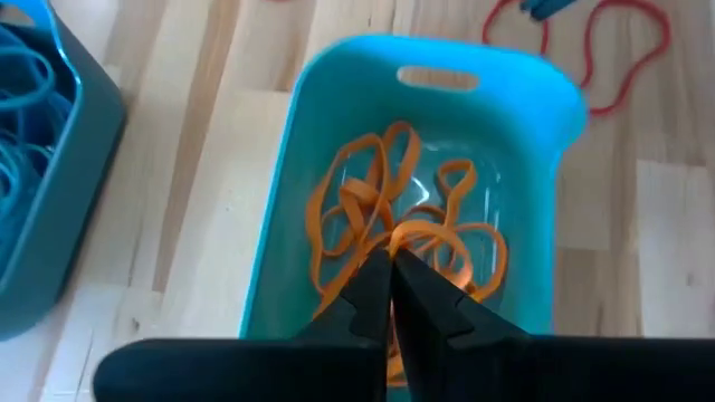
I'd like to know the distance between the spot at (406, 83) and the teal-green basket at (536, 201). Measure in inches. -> 3 inches.
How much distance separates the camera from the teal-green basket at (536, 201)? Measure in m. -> 0.15 meters.
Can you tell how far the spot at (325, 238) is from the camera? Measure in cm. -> 16 centimeters.
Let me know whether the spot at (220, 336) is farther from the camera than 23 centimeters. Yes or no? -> No.
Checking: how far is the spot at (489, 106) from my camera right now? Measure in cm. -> 15 centimeters.
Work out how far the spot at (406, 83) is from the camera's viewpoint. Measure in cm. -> 15 centimeters.
